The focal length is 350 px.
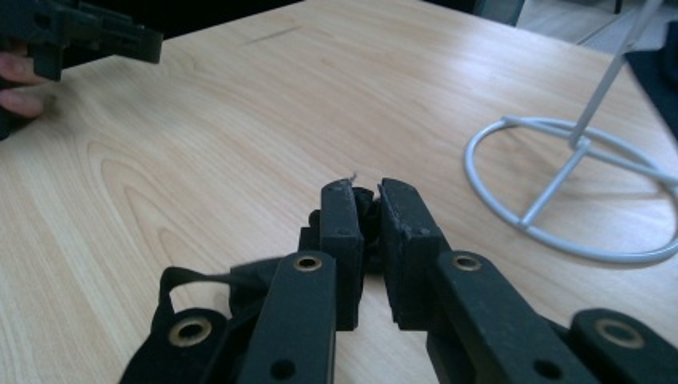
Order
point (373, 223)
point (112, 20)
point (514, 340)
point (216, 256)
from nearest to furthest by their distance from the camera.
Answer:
point (514, 340) < point (373, 223) < point (216, 256) < point (112, 20)

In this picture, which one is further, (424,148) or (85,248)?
(424,148)

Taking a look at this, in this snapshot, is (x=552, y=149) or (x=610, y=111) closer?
(x=552, y=149)

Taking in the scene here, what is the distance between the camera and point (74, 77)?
1.089 feet

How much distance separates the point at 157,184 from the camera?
0.226m

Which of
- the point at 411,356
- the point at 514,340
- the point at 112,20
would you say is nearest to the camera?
the point at 514,340

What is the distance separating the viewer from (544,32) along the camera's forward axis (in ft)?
7.062

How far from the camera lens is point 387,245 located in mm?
90

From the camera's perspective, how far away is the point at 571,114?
29.1 cm

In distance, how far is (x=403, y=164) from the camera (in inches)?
9.61

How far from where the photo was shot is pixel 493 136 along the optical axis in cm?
26.8

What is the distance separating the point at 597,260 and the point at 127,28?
1.071 feet

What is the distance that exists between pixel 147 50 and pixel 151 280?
0.558 ft

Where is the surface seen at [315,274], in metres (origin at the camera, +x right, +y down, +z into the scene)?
(-0.004, 0.016, 0.068)

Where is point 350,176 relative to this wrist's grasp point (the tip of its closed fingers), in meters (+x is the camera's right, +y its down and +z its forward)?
(0.000, -0.016, 0.122)

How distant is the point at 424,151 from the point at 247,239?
14.1cm

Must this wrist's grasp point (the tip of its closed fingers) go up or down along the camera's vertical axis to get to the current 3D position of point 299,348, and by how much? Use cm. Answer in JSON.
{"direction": "down", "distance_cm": 1.6}

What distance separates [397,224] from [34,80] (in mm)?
319

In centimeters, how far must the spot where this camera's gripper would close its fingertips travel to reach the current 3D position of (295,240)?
9.2

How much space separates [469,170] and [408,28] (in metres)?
0.271

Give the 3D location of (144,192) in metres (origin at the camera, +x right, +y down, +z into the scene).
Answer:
(-0.123, 0.001, 0.220)

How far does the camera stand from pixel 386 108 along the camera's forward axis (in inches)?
11.64

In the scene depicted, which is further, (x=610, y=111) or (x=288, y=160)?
(x=610, y=111)

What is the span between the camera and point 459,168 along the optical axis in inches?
9.48

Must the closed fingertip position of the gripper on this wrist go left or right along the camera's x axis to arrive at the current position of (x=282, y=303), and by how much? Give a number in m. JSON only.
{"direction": "left", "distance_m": 0.018}

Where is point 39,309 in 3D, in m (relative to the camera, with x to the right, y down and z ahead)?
(-0.142, 0.056, 0.164)
